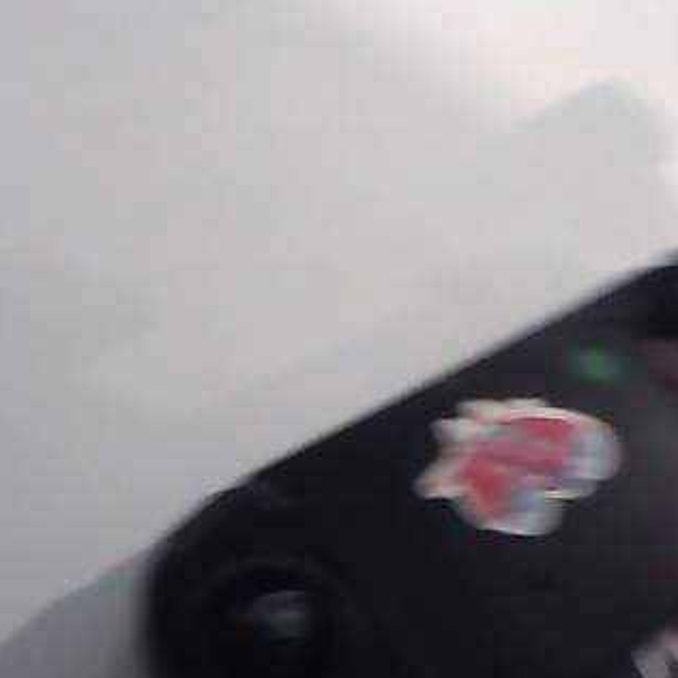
Operator: Set the gripper width for the reddish sticker at (518, 458): how wide is it?
Robot: ~4.1 cm
